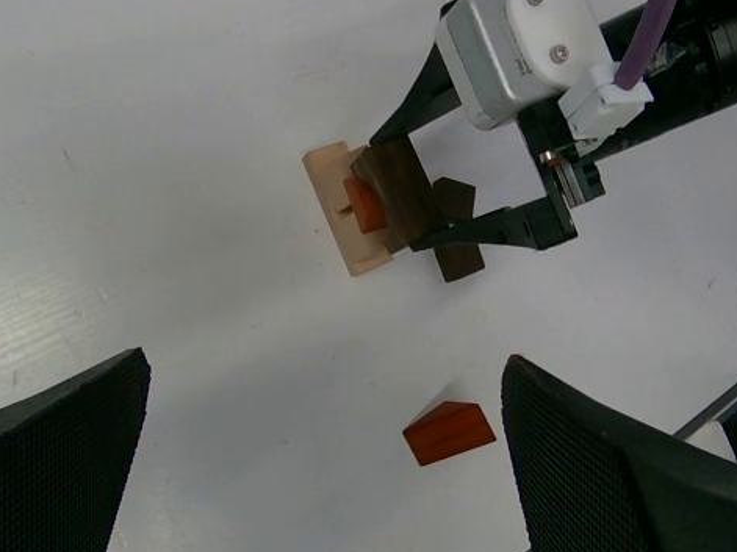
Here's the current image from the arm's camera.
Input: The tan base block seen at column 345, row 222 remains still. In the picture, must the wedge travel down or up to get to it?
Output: up
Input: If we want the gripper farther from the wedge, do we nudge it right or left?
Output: left
